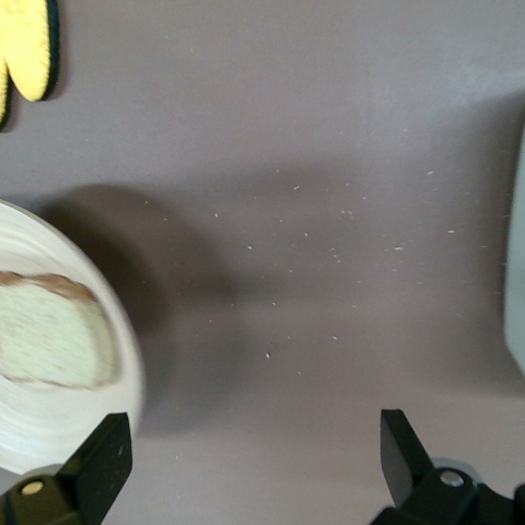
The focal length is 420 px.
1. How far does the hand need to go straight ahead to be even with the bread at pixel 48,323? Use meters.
Close to 0.237 meters.
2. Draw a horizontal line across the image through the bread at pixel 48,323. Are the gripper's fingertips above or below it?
In the image, the gripper's fingertips are below the bread at pixel 48,323.
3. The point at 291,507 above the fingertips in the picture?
No.
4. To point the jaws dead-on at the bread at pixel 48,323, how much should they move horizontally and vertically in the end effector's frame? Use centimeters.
You'd move 21.1 centimeters to the left and 2.4 centimeters down.
